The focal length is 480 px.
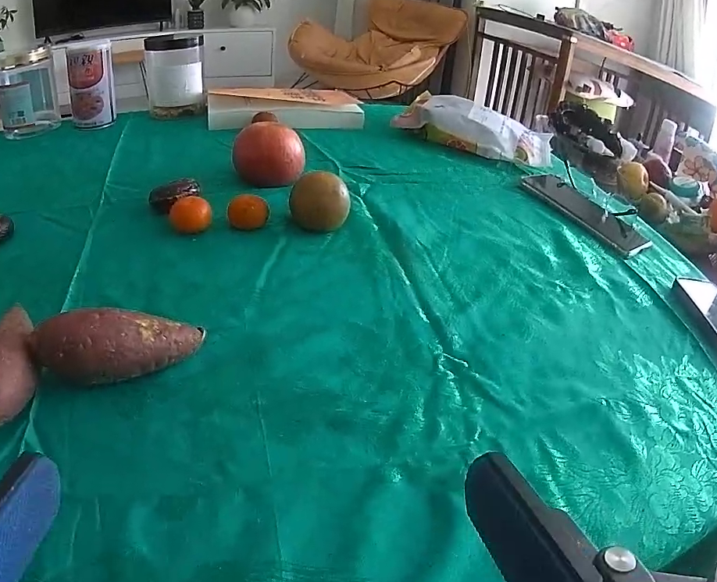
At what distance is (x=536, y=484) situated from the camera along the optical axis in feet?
0.712

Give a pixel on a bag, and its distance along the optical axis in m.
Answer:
[472, 129], 0.581 m

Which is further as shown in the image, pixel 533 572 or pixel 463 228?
pixel 463 228

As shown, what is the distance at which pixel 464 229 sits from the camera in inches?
16.68

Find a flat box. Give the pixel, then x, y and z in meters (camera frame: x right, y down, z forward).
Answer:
(284, 109), at (-0.087, -0.233, 0.579)

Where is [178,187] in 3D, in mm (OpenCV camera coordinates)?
(-145, -87, 369)

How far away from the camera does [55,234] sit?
0.333 metres

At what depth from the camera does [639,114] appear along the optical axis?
8.859ft

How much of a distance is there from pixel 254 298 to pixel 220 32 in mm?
2734

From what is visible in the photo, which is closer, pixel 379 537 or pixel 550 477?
pixel 379 537

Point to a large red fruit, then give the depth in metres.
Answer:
(269, 156), 0.412 metres

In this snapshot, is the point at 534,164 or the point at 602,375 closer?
the point at 602,375

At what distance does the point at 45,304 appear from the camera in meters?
0.264

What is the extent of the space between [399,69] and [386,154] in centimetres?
148.4

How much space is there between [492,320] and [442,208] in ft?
0.541

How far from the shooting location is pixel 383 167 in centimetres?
51.4

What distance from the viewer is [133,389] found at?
224 millimetres

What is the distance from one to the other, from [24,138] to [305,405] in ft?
1.886

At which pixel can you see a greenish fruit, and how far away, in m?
[319,201], 0.366 m

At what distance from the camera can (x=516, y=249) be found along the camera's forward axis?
409 millimetres

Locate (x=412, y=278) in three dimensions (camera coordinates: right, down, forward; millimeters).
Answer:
(39, -9, 344)

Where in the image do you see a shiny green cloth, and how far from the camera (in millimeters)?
[331,374], 258 millimeters
